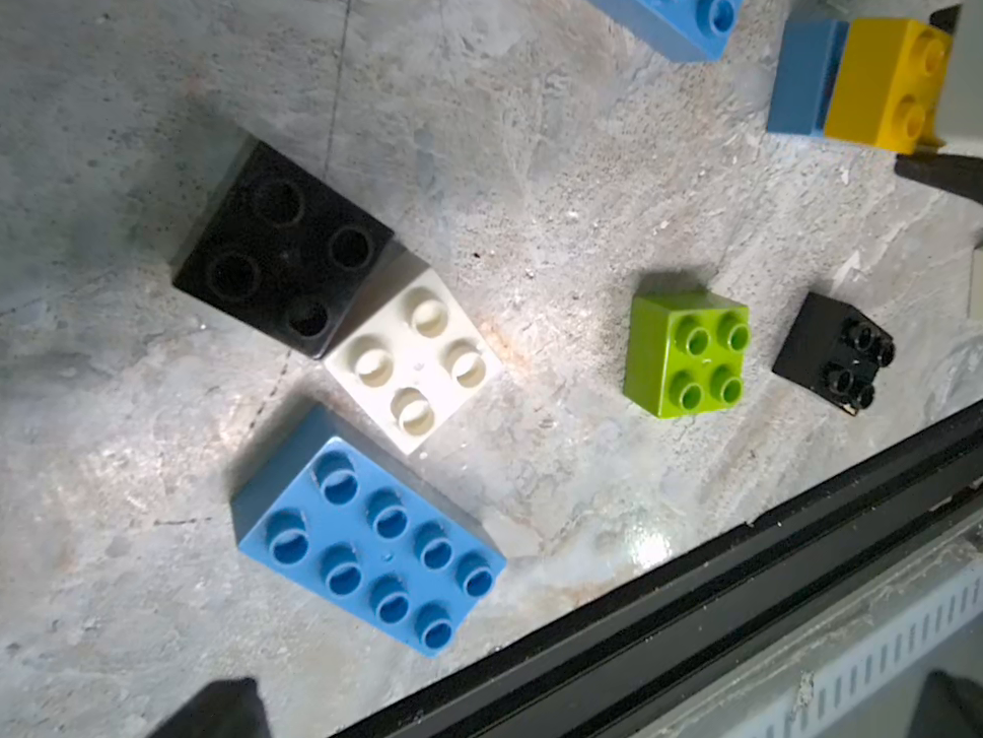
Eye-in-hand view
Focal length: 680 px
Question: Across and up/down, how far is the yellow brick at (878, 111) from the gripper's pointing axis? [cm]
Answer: right by 8.3, up by 5.1

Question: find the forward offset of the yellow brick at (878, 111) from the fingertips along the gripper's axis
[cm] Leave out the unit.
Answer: 13.5

